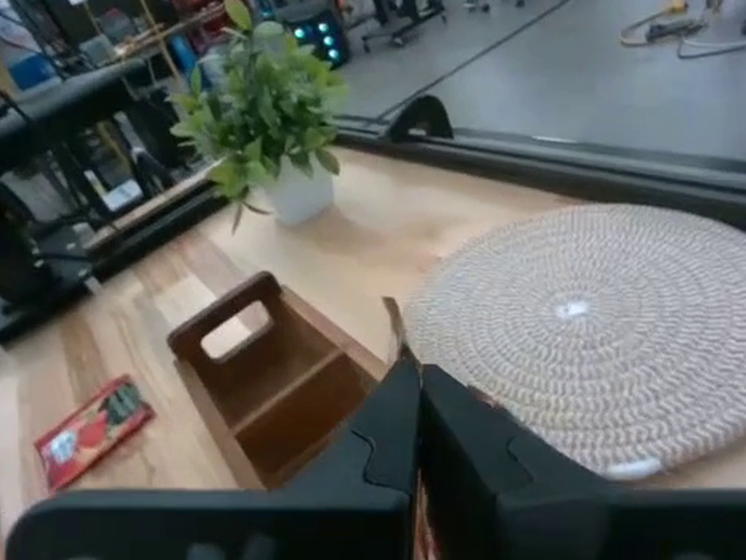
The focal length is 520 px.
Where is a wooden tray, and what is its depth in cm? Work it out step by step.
Location: (287, 398)
Opposite edges: (209, 424), (328, 319)
Apparent span = sqrt((328 - 209)^2 + (424 - 319)^2) = 159 px
Real span ≈ 7.7 cm
Distance from the camera = focal length * real span / apparent span = 520 * 7.7 / 159 = 25.2 cm
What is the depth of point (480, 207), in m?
0.40
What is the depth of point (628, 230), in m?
0.31
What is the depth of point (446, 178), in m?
0.46
